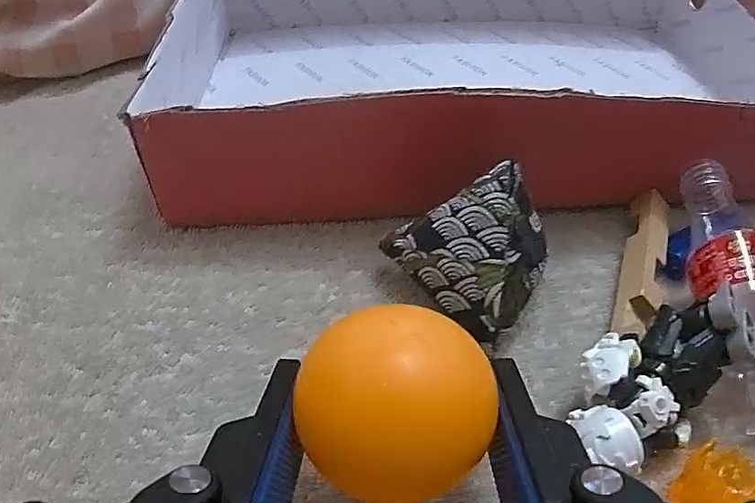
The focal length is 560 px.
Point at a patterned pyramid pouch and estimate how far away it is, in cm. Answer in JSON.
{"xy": [472, 248], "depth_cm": 15.0}
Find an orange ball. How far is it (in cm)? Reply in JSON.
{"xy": [395, 404], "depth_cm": 8.7}
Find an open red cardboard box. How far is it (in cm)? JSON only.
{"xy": [472, 158], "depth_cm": 18.2}
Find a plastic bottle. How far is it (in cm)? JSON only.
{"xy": [735, 275], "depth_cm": 14.3}
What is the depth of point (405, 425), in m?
0.086
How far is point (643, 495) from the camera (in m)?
0.072
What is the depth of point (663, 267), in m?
0.181
